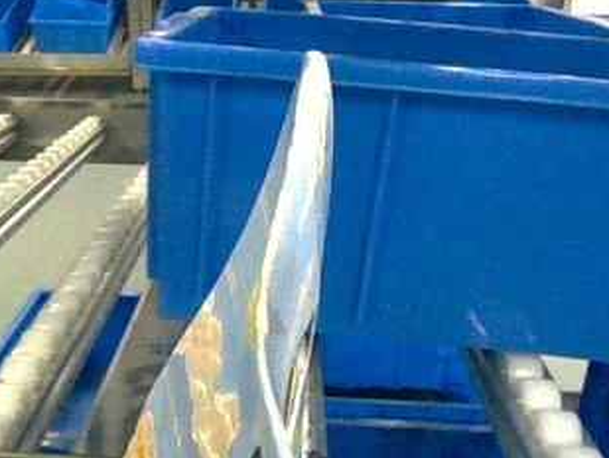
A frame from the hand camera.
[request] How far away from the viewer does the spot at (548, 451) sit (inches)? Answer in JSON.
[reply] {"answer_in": 18.6}
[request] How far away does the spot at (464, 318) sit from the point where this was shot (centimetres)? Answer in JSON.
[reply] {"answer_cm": 49.7}
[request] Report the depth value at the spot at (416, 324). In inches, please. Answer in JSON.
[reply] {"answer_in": 19.7}
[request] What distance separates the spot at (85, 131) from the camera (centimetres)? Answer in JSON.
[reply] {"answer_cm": 118.8}
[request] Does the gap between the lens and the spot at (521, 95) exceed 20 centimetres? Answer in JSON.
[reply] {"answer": true}
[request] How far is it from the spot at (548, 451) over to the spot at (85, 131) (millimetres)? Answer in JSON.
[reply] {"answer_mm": 903}
